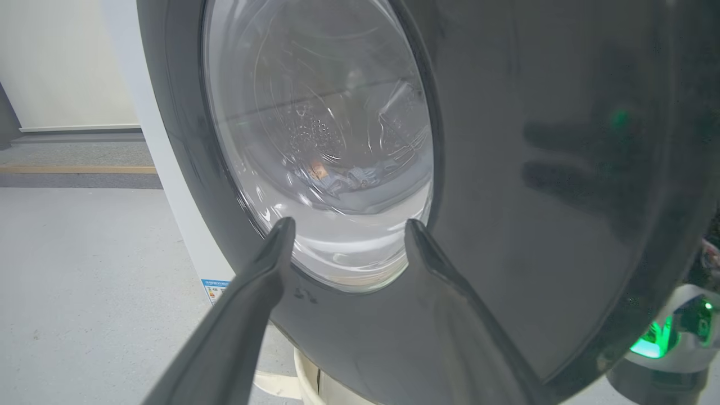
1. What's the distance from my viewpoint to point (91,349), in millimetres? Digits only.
624
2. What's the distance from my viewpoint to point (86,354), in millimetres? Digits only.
613
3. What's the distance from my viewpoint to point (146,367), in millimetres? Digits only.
591
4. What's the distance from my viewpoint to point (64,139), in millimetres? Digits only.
1373
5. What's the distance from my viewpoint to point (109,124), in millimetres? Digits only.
1403
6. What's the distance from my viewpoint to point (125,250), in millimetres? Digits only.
935
